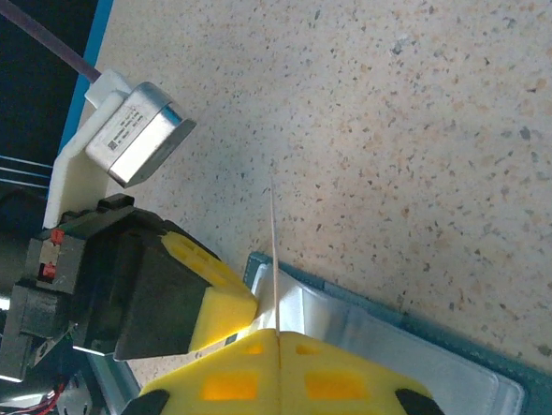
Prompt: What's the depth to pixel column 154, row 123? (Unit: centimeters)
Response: 15.0 centimeters

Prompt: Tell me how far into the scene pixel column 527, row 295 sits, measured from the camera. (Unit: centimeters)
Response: 12.3 centimeters

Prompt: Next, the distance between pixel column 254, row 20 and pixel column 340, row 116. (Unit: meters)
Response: 0.117 meters

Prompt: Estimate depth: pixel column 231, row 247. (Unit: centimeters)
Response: 23.6 centimeters

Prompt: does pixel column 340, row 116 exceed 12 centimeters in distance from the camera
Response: Yes

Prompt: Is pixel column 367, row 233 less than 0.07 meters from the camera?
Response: No

